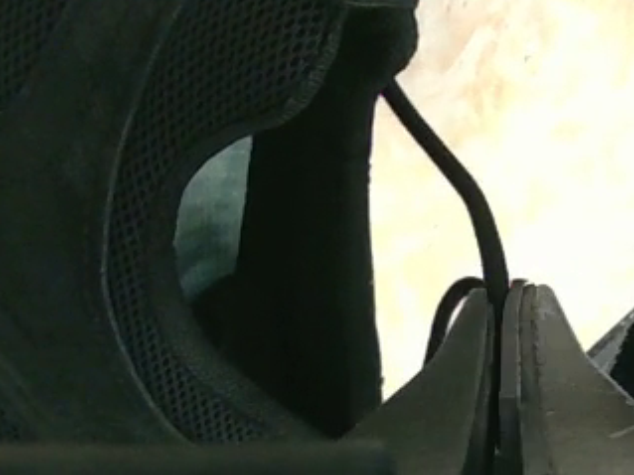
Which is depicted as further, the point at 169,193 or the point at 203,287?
the point at 203,287

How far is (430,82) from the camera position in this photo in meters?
0.346

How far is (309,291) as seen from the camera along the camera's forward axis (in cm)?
20.2

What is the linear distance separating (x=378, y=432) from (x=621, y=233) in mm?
505

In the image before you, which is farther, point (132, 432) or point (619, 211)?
point (619, 211)

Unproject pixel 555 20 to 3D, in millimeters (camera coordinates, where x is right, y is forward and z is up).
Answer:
(116, 404, 106)

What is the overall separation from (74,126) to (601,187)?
0.414 meters

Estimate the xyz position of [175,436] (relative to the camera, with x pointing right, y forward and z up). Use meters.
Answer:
(-0.025, 0.171, -0.037)

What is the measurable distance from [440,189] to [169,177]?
0.791 ft

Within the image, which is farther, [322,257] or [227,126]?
[322,257]

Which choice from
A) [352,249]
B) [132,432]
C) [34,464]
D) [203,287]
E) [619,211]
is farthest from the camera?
[619,211]

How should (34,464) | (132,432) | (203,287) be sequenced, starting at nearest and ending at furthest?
(34,464)
(132,432)
(203,287)

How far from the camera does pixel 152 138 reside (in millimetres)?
143

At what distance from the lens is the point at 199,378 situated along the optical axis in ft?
0.547

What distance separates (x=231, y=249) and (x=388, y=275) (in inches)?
5.87

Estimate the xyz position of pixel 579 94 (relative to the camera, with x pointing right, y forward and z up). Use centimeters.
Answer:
(14.1, 44.6, 7.7)

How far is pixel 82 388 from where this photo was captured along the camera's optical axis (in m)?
0.167

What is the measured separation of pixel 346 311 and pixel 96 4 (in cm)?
8.2

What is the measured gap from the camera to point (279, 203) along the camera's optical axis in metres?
0.209

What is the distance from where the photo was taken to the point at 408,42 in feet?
0.488

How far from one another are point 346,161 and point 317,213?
1.8 cm

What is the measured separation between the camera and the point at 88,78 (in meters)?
0.144

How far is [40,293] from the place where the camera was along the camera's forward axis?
0.160 metres
